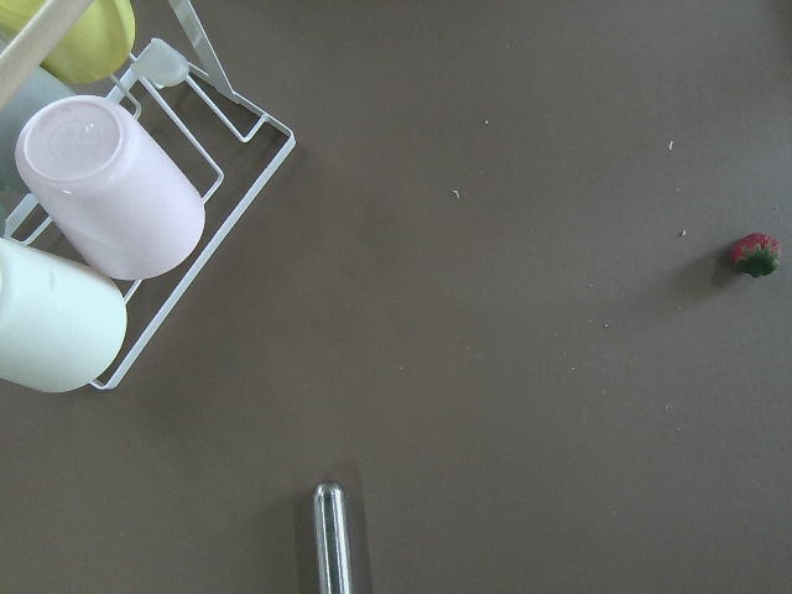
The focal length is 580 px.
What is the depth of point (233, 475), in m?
0.399
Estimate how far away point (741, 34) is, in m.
0.470
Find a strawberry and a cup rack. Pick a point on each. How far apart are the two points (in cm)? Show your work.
Strawberry: at (755, 254), depth: about 41.5 cm
Cup rack: at (209, 248), depth: about 41.8 cm
Difference across the image: about 39.5 cm
Depth difference = 41.8 - 41.5 = 0.3 cm
Total distance = sqrt(difference across the image^2 + depth difference^2) = sqrt(39.5^2 + 0.3^2) = 39.5 cm
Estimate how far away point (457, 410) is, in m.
0.414
